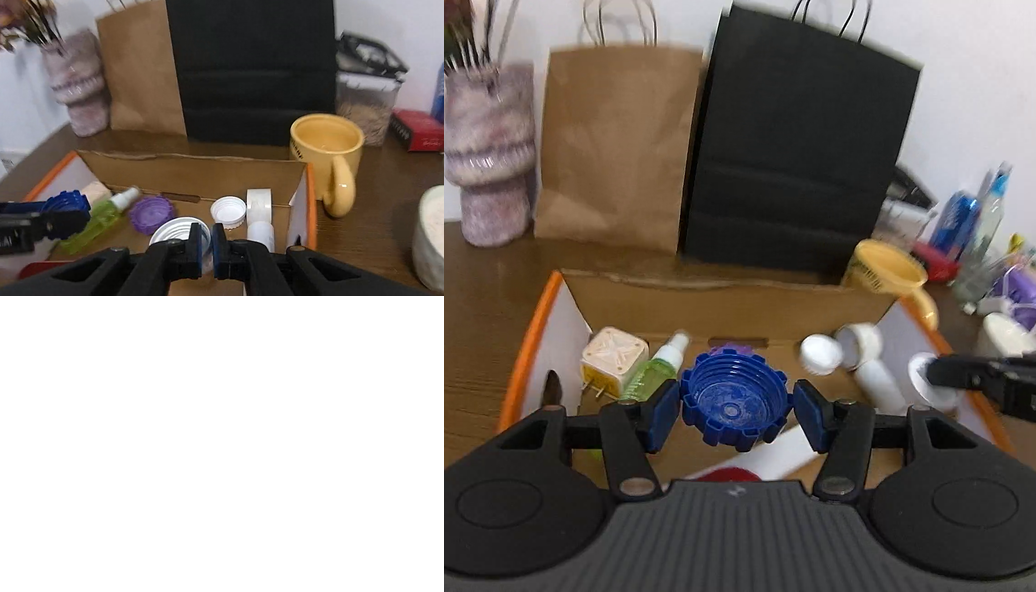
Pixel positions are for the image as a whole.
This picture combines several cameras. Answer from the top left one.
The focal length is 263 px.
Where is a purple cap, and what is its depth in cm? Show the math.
Pixel: (152, 215)
Edges: (132, 226), (168, 200)
Span in pixels = sqrt((168 - 132)**2 + (226 - 200)**2) = 44 px
Physical span ~ 5.4 cm
Distance = focal length * physical span / span in pixels = 263 * 5.4 / 44 = 32.3 cm
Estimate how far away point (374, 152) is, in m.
0.370
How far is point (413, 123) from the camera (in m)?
0.352
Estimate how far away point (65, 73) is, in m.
0.477
